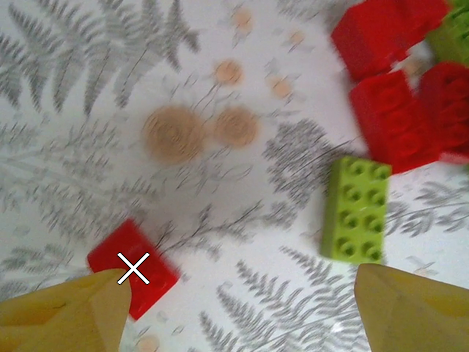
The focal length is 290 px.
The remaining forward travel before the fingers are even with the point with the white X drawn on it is 1.9 in.
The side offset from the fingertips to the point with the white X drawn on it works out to 2.3 in to the left.
